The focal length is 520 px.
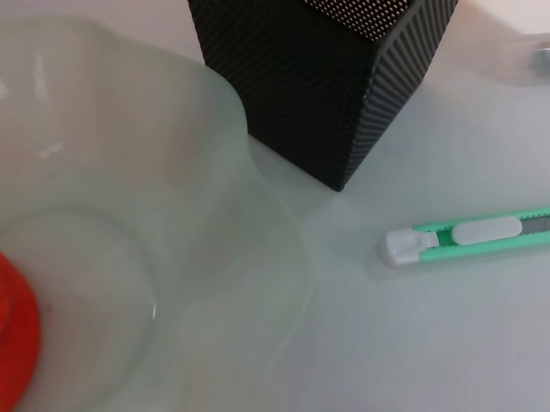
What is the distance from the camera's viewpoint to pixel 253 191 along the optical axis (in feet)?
0.644

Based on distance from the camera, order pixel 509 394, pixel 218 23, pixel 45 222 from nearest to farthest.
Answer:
pixel 218 23, pixel 509 394, pixel 45 222

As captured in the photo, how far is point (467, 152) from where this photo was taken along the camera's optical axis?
24.4 cm

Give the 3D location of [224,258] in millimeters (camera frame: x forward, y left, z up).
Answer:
(209, 18, -20)

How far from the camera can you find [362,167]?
0.244 metres

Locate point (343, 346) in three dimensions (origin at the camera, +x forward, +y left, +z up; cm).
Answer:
(21.9, -3.1, -5.8)

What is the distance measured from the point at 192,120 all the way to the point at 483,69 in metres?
0.146

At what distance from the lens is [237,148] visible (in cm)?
20.0

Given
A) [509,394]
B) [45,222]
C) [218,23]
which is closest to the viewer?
[218,23]

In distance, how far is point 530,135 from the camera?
24.4cm

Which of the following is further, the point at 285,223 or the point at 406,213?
the point at 406,213

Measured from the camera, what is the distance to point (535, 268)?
8.84 inches

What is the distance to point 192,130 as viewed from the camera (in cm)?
21.2

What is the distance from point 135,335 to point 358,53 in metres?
0.148

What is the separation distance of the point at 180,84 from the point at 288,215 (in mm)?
69

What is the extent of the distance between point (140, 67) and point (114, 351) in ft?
0.388

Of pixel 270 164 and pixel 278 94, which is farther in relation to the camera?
pixel 270 164

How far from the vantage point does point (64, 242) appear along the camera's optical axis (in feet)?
0.781

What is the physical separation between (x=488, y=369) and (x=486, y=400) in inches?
0.47

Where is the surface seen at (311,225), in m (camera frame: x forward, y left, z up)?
(0.237, -0.019, -0.008)

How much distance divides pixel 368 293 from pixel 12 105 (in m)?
0.173

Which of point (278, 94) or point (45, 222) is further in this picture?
point (45, 222)

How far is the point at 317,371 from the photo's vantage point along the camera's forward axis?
217 mm
